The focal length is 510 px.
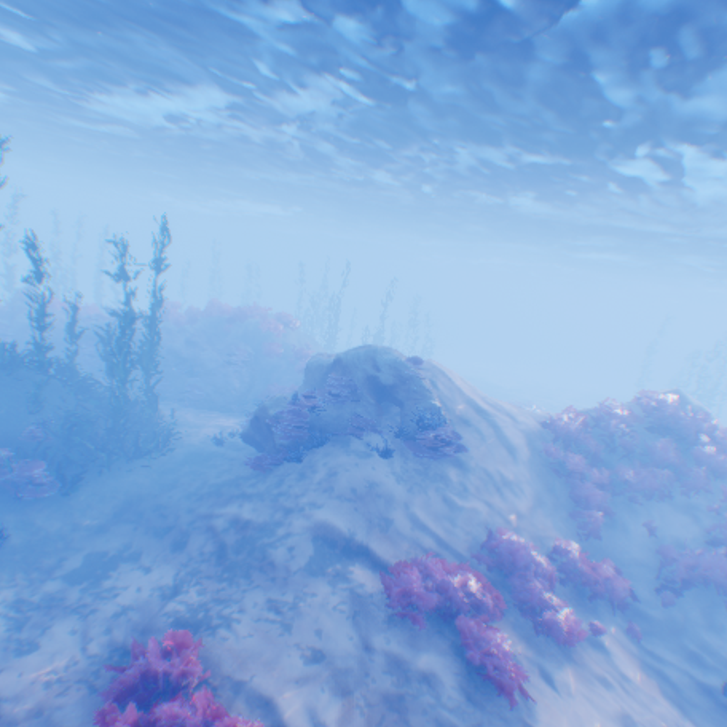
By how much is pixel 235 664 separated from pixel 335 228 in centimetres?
5629

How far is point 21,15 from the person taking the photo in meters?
16.5

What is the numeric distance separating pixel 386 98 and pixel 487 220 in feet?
71.5

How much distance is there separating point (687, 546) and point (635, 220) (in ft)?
71.3

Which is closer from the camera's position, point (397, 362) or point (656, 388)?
point (397, 362)

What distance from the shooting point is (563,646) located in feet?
32.8

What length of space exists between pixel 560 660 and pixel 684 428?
10.7 meters

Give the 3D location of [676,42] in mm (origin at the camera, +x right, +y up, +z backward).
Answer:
(6829, 6928, -11921)

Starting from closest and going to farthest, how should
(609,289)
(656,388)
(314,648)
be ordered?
(314,648)
(656,388)
(609,289)

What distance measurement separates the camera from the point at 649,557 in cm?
1374

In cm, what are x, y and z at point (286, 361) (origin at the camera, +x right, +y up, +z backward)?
(-394, 0, -2592)

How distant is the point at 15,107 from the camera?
93.8 ft

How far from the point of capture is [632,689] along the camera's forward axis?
393 inches

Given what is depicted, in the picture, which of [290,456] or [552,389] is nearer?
[290,456]

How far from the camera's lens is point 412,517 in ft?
39.0

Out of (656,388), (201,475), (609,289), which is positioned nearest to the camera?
(201,475)

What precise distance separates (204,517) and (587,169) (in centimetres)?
2019

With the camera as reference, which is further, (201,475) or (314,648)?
(201,475)

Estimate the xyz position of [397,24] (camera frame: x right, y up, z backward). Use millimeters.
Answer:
(819, 8133, -13231)

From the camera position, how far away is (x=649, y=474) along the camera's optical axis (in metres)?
15.4

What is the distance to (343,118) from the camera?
20985mm

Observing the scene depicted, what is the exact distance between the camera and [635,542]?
14032 mm

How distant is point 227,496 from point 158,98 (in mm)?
18071
